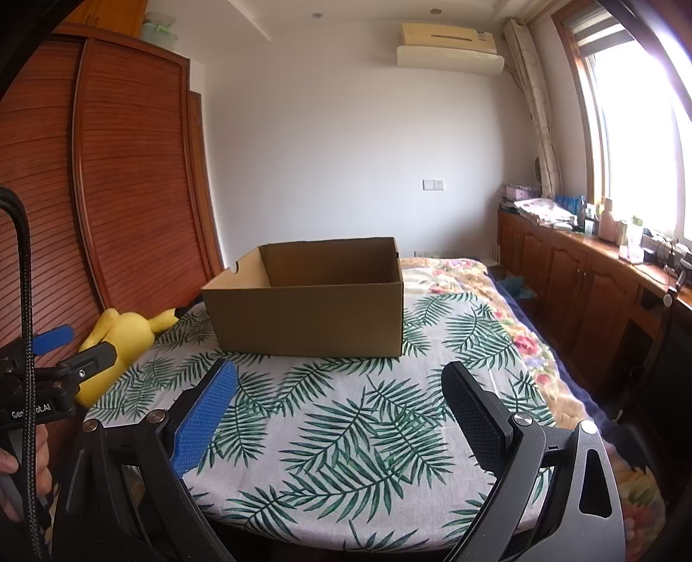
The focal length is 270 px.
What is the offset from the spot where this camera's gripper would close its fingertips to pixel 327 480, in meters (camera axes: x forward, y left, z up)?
(0.080, 0.013, -0.152)

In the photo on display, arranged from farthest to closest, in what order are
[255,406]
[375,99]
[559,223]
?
[375,99]
[559,223]
[255,406]

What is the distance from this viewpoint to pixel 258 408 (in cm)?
30.6

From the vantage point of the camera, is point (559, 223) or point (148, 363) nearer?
point (148, 363)

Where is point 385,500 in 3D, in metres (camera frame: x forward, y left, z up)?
(0.182, -0.042, -0.195)

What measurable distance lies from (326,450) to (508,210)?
215.1 cm

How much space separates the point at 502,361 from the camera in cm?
32.6

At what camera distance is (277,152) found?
76.86 inches

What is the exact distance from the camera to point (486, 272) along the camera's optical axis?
1250 millimetres

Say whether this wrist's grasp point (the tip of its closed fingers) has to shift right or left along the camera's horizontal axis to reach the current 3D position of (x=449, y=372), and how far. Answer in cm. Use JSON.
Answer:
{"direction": "right", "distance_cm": 4.5}

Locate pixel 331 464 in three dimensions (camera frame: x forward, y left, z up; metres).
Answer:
(0.228, 0.008, -0.181)

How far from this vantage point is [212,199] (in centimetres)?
217.2

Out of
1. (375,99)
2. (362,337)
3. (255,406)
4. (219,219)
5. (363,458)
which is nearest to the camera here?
(363,458)

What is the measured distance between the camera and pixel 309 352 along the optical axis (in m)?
0.392

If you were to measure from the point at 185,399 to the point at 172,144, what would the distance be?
138.5 centimetres

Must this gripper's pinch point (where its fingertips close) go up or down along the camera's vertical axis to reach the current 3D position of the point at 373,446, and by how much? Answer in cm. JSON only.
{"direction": "down", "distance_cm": 13.2}

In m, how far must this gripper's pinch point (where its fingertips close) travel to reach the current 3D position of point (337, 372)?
0.247

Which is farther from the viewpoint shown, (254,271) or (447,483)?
(254,271)

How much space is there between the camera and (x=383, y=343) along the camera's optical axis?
0.366 meters

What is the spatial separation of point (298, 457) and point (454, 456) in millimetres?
162

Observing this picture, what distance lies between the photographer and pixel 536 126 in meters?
1.279

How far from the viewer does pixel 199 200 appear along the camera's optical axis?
1237 mm

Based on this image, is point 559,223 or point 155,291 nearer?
point 155,291

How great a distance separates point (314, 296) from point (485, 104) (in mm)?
2275

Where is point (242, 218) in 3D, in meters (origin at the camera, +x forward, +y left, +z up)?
(2.220, 0.869, 0.614)

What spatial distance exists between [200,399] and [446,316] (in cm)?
45.4

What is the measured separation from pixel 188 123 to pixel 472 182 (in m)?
2.039
